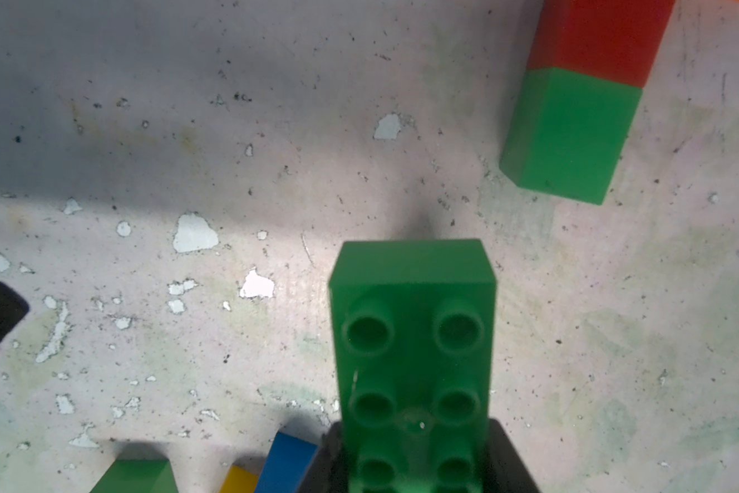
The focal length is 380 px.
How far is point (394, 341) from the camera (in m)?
0.07
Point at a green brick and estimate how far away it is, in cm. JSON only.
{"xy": [410, 291], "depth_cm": 7.1}
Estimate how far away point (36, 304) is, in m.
0.19
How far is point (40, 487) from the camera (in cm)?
22.2
